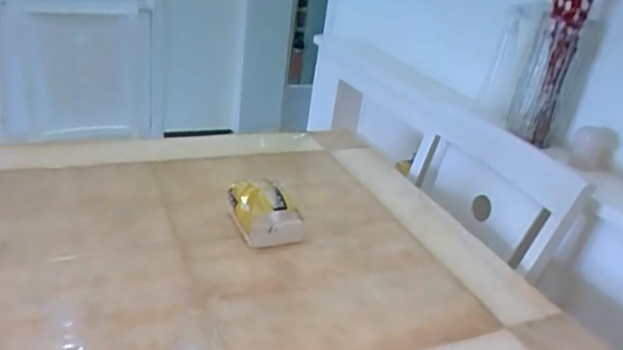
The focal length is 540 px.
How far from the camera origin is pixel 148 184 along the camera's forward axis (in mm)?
1041

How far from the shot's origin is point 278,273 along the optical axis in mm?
825

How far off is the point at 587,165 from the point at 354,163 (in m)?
0.496

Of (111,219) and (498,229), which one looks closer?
(111,219)

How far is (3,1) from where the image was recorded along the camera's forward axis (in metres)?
2.092

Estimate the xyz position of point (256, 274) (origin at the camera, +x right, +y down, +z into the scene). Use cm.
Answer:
(-8.4, 14.9, 80.8)

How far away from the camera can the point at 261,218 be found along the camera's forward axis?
34.25 inches

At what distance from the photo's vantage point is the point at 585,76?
3.836 ft

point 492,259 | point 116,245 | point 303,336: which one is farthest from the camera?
point 492,259

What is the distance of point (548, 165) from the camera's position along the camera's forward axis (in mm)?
1025

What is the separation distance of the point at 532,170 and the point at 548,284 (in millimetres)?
221

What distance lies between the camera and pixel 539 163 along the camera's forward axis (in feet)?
3.402

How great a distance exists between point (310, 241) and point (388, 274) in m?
0.153

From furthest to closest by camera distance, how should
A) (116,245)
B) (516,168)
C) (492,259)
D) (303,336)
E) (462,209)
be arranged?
(462,209) > (516,168) > (492,259) > (116,245) > (303,336)

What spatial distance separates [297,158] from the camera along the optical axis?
1.272m

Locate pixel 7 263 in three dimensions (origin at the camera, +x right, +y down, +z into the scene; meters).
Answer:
(-0.452, 0.131, 0.797)

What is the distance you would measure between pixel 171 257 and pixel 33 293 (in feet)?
0.635

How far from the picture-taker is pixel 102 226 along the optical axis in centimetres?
87.7

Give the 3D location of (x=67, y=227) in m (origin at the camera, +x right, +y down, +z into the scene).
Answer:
(-0.397, 0.086, 0.873)

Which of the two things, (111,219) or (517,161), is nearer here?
(111,219)

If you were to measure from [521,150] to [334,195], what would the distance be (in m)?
0.384

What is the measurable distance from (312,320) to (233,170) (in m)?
0.512
